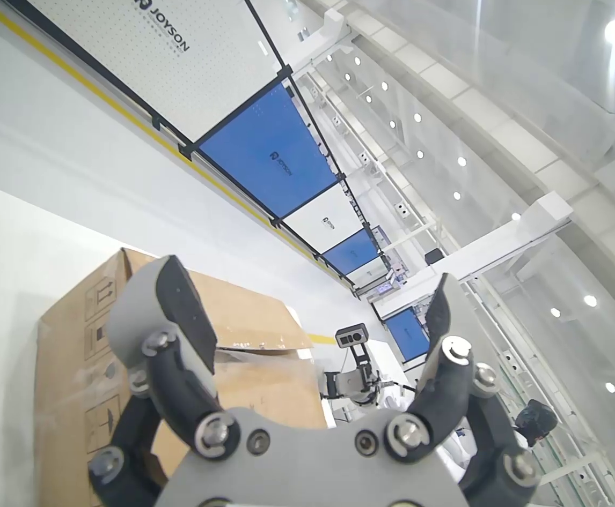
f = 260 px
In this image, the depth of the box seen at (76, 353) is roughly 0.23m.
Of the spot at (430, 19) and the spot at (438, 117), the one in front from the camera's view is the spot at (430, 19).
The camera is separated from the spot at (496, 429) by 0.06m.
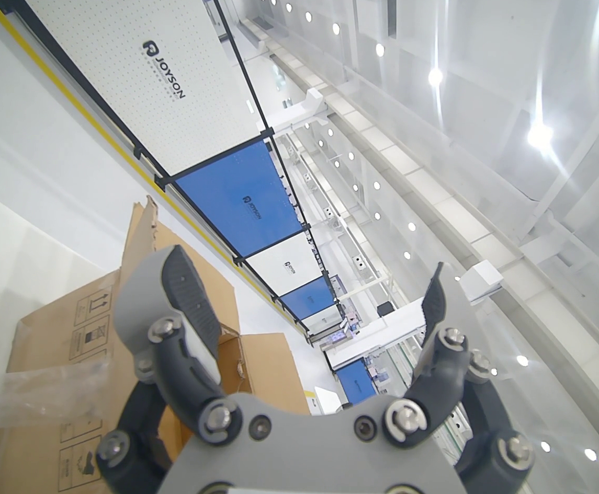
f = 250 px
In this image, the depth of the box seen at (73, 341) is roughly 0.25m.
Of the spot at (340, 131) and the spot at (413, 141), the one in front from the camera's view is the spot at (413, 141).
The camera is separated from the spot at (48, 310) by 0.29m.
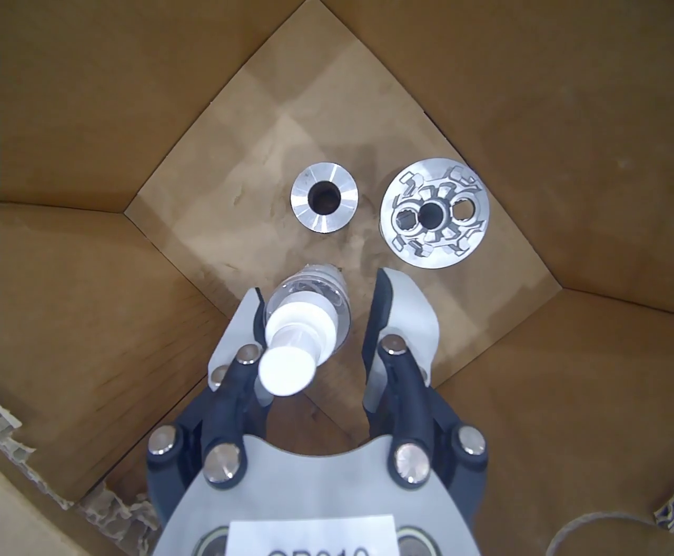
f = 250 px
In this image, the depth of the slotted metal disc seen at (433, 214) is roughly 0.13m.
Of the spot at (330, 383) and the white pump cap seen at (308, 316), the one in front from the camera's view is the white pump cap seen at (308, 316).
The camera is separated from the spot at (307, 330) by 0.08m.
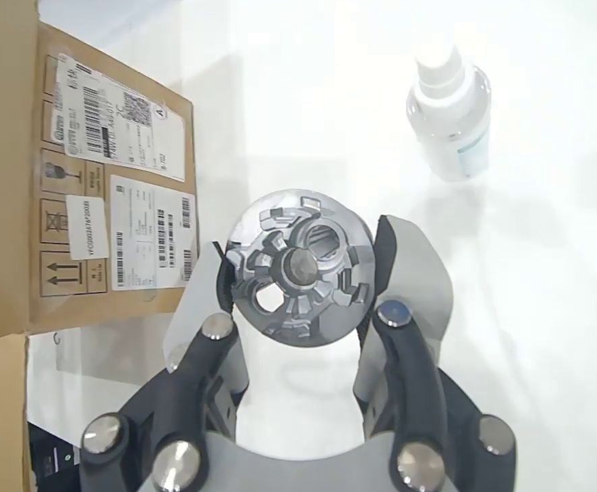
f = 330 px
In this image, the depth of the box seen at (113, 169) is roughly 0.28m.
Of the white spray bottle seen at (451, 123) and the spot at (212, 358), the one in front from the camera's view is the spot at (212, 358).
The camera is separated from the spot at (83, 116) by 0.26m.
